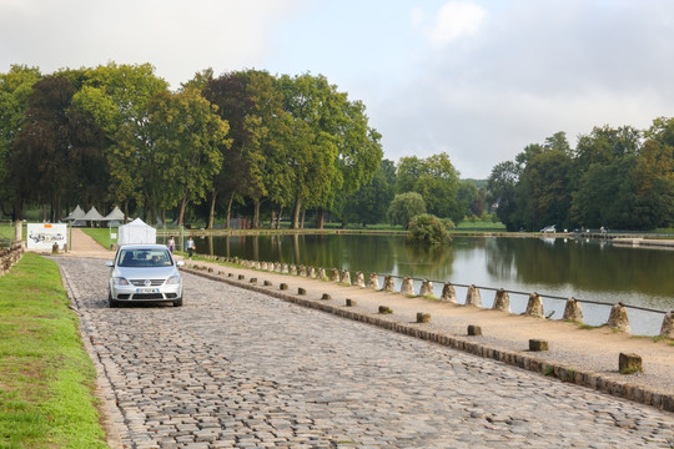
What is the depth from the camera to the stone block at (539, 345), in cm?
1293.0
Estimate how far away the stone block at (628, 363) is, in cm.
1078.9
